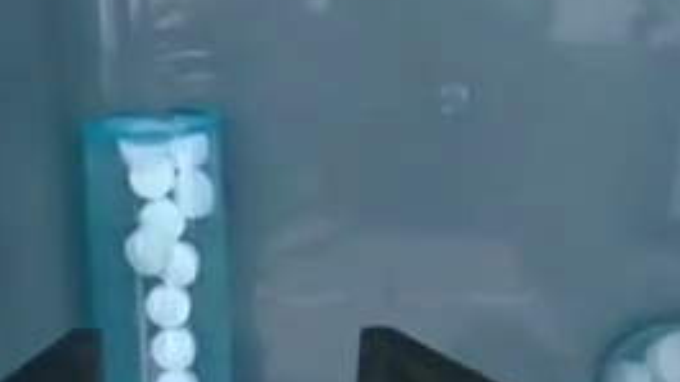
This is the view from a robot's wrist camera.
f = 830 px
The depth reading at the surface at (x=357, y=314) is 15 cm.
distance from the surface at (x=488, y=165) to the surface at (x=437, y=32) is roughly 2 cm
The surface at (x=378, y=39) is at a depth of 14 cm.
